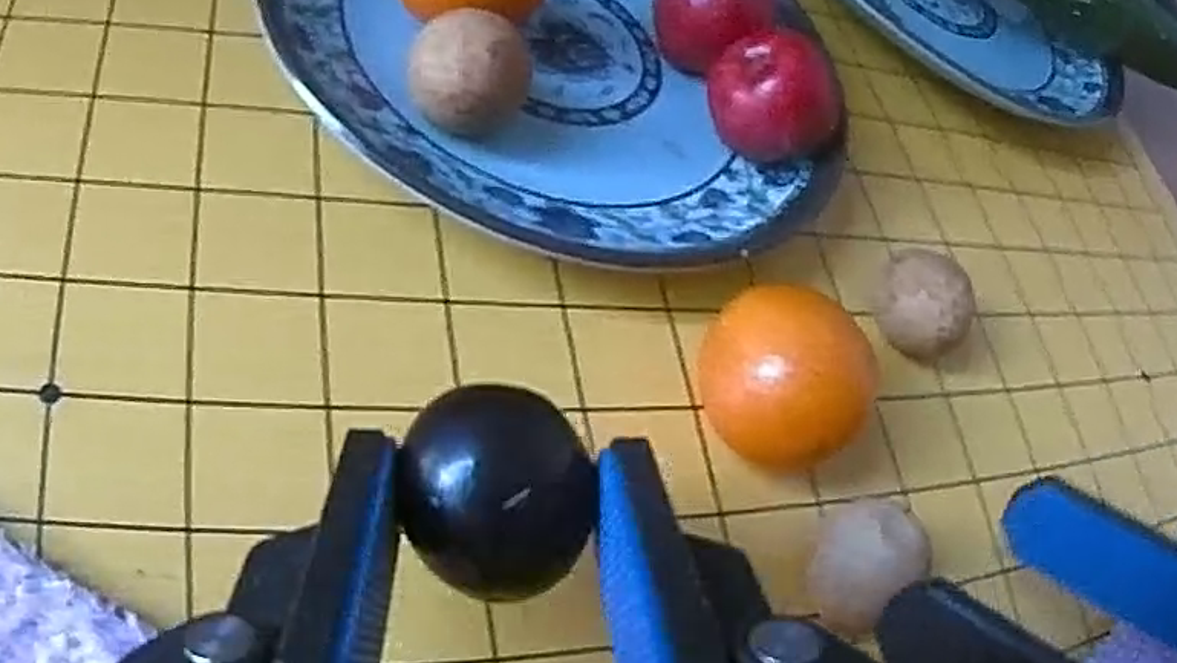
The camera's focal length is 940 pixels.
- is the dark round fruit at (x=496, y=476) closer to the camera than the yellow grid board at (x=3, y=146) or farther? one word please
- closer
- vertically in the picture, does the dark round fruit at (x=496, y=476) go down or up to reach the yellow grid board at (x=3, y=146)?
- up
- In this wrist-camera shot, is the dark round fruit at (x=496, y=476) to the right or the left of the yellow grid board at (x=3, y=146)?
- right
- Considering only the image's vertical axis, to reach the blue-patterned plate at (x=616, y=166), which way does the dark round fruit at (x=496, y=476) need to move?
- up
